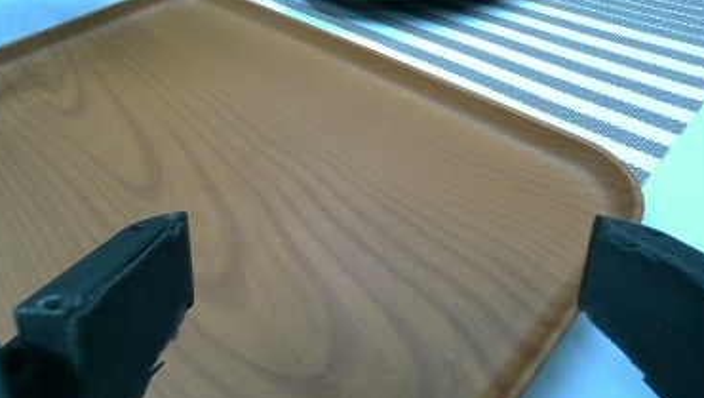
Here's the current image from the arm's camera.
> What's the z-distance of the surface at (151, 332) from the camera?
Around 7.1 cm.
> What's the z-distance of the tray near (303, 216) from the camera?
Around 17.6 cm.
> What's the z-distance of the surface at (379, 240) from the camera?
Around 16.4 cm.
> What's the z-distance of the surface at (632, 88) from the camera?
Around 22.4 cm.
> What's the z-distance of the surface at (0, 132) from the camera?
Around 23.5 cm.
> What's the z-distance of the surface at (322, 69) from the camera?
Around 25.2 cm.
